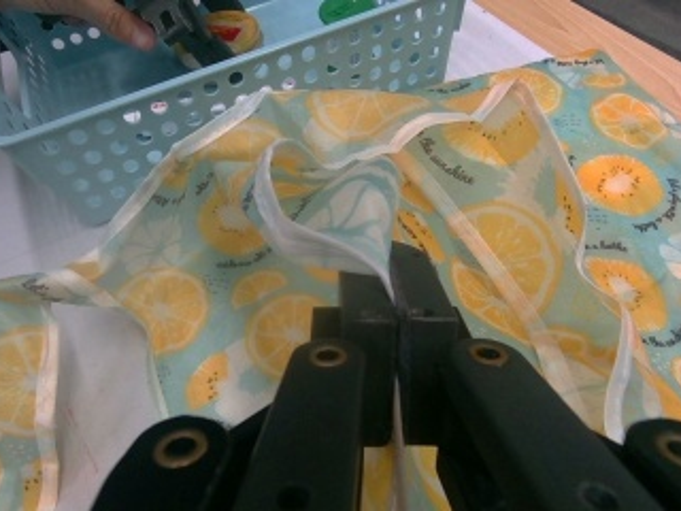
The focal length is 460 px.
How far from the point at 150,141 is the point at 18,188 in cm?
13.3

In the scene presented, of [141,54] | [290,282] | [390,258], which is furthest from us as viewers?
[141,54]

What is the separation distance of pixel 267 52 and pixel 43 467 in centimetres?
23.5

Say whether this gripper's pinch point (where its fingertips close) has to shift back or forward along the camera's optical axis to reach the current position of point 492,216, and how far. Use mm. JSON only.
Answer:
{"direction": "forward", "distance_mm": 119}

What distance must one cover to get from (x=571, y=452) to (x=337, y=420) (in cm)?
2.8

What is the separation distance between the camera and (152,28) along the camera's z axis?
31.0cm

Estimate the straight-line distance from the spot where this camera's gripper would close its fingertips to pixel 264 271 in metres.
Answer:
0.147

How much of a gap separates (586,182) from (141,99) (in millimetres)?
260

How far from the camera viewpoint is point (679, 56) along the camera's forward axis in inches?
56.34

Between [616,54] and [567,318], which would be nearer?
[567,318]

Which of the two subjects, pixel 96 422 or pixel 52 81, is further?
pixel 52 81

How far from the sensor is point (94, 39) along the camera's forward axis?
398 millimetres

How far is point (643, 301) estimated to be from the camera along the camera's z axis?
24.1 centimetres

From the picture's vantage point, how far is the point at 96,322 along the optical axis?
0.850ft

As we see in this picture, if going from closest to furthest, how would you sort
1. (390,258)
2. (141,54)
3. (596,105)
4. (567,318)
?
(390,258) → (567,318) → (596,105) → (141,54)

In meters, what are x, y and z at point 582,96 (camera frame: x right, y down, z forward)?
(0.168, -0.111, 0.322)

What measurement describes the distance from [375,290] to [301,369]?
0.098 ft

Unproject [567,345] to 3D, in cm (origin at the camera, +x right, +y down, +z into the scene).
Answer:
(10.8, 4.3, 22.1)

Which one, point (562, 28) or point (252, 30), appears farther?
point (562, 28)

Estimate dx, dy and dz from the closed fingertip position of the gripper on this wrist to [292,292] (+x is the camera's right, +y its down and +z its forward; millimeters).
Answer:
(-34, 14, 137)

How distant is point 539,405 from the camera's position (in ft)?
0.201

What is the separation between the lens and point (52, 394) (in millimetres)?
217

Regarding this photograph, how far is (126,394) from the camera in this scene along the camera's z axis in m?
0.234

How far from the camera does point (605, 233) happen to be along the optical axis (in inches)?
10.36

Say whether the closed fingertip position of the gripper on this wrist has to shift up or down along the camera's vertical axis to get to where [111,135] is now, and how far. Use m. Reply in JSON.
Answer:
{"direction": "up", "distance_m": 0.072}

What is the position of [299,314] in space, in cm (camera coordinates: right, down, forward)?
(-2.2, 3.1, 24.4)

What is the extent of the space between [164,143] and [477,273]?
7.53 inches
